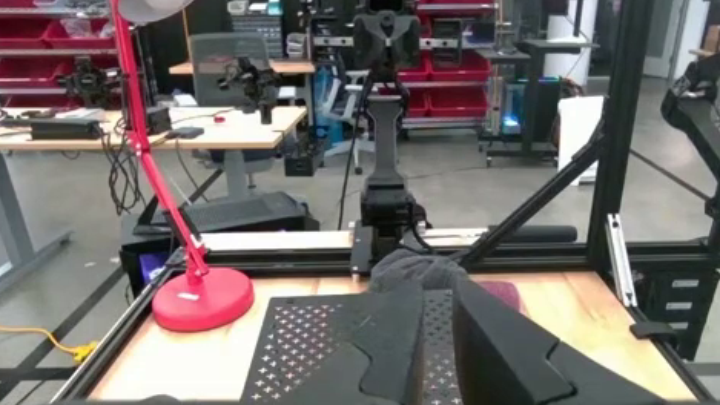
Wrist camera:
For my depth test, please say which of the point at <435, 309> and the point at <51, 42> is the farther object. The point at <51, 42>.
closer one? the point at <19, 88> / the point at <218, 261> The point at <218, 261>.
How far does the point at <363, 287> lie from the point of view of this shot in inches? Roughly 32.0 in.
Is distance camera to the point at <95, 327> smaller than 50 in? No.
depth from camera for the point at <168, 396>
Answer in inches. Roughly 23.9 in.
